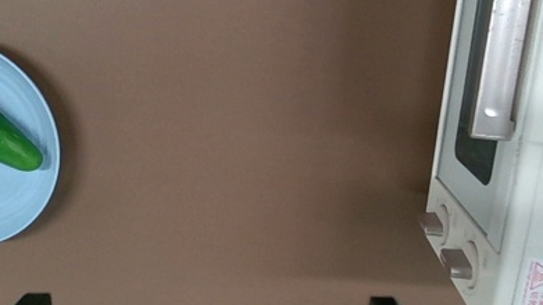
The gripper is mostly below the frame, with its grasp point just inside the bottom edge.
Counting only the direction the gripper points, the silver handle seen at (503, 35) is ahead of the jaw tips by 20 cm.
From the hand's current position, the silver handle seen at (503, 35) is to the right.
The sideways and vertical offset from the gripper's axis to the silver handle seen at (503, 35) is 17 cm right and 8 cm up.
